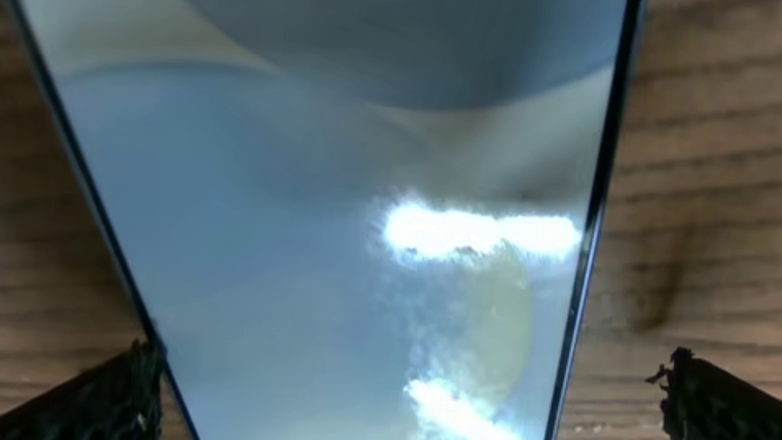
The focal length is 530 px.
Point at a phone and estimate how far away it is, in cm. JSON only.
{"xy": [336, 84], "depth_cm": 6.7}
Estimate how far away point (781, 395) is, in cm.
11.2
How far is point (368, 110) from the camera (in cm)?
6.8
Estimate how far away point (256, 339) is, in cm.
9.3
